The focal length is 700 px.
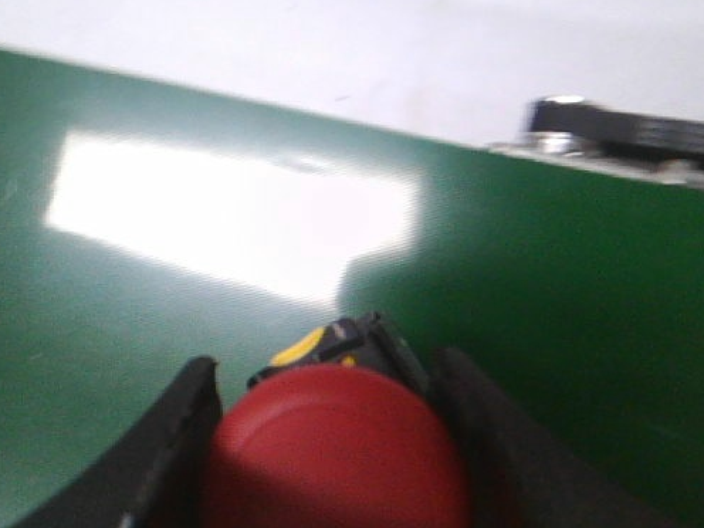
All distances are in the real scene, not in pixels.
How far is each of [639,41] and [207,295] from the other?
7.81 inches

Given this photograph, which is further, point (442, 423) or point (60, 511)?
point (442, 423)

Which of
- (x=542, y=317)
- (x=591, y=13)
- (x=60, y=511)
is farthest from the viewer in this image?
(x=591, y=13)

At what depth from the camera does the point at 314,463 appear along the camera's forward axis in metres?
0.094

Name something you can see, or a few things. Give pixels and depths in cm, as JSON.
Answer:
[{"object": "green belt", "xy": [84, 305], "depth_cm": 22.0}]

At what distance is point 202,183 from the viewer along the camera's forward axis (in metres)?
0.218

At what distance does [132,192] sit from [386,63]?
0.125m

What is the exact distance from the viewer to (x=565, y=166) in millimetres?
208

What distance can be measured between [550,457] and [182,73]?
256mm

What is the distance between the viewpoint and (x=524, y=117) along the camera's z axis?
0.929 feet

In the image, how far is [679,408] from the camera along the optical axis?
0.205m

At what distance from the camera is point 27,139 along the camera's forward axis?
0.733 feet

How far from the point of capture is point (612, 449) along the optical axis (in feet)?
0.676

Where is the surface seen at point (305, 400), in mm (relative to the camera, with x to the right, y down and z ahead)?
(-6, 19, 96)

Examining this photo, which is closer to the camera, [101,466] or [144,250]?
[101,466]

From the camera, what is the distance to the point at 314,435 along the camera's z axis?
9.5 cm

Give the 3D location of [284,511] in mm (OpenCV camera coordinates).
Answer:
(-9, 32, 94)
